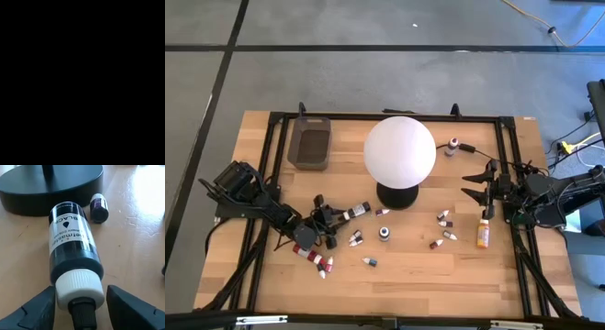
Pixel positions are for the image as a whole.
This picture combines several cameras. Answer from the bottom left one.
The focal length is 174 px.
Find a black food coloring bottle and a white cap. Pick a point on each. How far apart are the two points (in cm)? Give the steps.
Black food coloring bottle: pixel (72, 240), depth ≈ 11.0 cm
White cap: pixel (64, 293), depth ≈ 8.8 cm
Gap in the image plane ≈ 3.0 cm
Depth gap = 11.0 − 8.8 = 2.2 cm
Total distance = √(gap in the image plane² + depth gap²) = √(3.0² + 2.2²) = 3.7 cm
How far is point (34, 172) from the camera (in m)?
0.25
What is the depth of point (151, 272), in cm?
12.9
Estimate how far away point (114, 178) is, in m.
0.27
